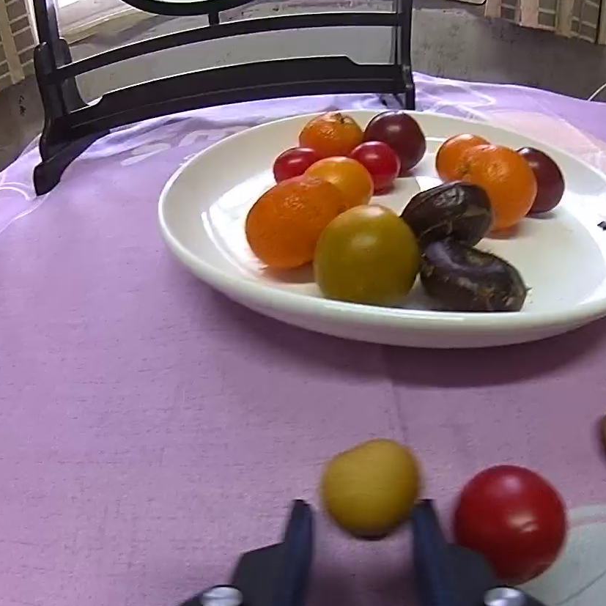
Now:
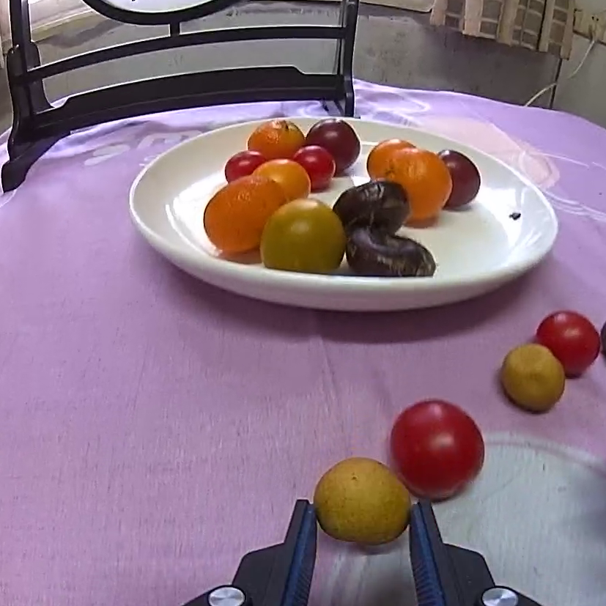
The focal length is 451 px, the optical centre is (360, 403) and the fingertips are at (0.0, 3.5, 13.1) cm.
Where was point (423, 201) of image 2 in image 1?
[506, 208]
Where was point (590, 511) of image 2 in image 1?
out of view
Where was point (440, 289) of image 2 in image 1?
[536, 324]
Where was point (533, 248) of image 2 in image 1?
out of view
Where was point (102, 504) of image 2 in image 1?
[121, 585]
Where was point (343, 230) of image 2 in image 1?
[415, 244]
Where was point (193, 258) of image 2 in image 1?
[232, 280]
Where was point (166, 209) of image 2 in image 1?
[202, 217]
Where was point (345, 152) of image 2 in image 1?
[410, 149]
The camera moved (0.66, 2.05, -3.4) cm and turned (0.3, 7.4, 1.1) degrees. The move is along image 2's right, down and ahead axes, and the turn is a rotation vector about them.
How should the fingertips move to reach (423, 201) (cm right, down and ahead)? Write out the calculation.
Match in image 1: (506, 208)
Lens distortion: too large to triangulate
Estimated depth ≈ 23.7 cm
Right of the camera ≈ 3.6 cm
Down from the camera ≈ -11.5 cm
Offset = (right, down, depth) - fingertips = (3.6, -11.5, 23.7) - (0.0, 3.5, 13.1) = (3.6, -15.0, 10.6) cm
Between the fingers? no
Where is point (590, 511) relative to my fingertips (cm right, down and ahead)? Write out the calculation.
Match in image 1: out of view, so can't triangulate
Estimated depth ≈ 15.3 cm
Right of the camera ≈ 8.8 cm
Down from the camera ≈ 4.1 cm
Offset = (right, down, depth) - fingertips = (8.8, 4.1, 15.3) - (0.0, 3.5, 13.1) = (8.8, 0.6, 2.2) cm
Between the fingers? no
